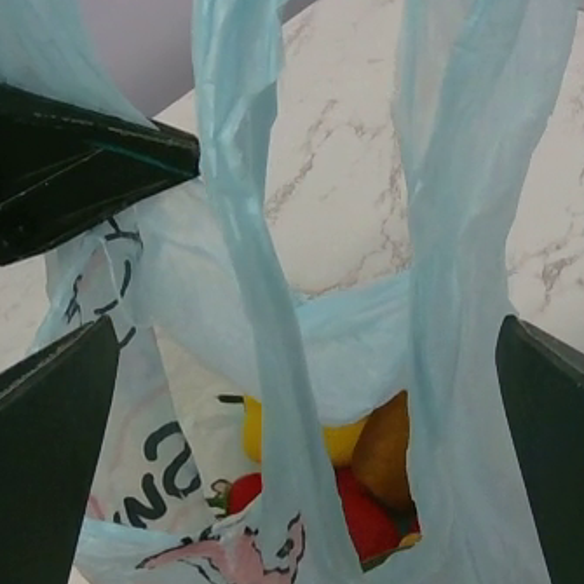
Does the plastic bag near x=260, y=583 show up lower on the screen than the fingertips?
yes

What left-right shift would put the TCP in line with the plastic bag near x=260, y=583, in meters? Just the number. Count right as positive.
-0.013

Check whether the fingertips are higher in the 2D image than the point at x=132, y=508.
yes

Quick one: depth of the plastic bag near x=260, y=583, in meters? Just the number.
0.188

